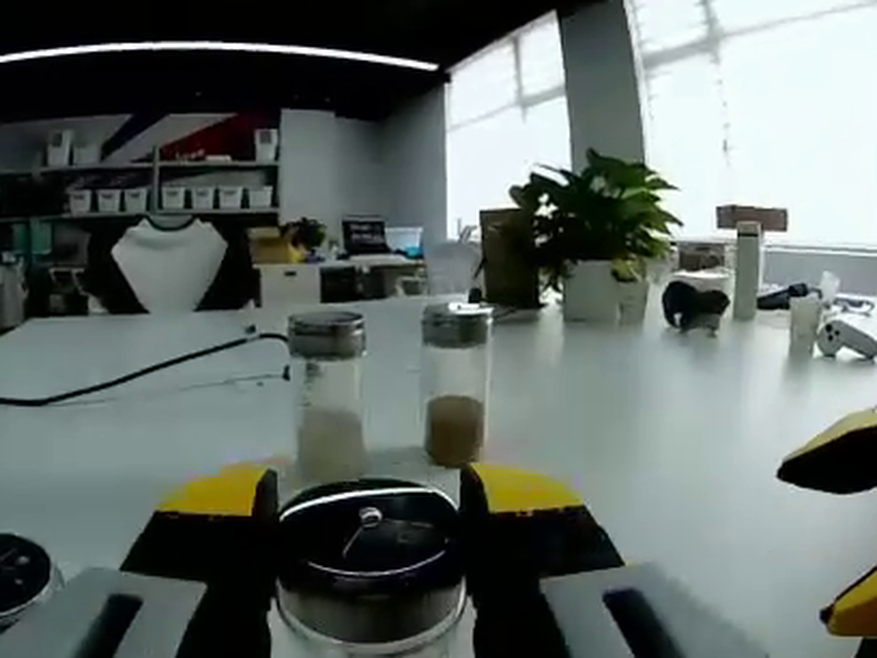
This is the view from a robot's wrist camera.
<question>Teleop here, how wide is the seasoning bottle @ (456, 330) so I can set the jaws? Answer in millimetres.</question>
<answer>49</answer>
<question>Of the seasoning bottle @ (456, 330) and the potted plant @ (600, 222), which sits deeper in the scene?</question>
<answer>potted plant</answer>
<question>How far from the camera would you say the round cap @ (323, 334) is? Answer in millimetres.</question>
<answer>291</answer>
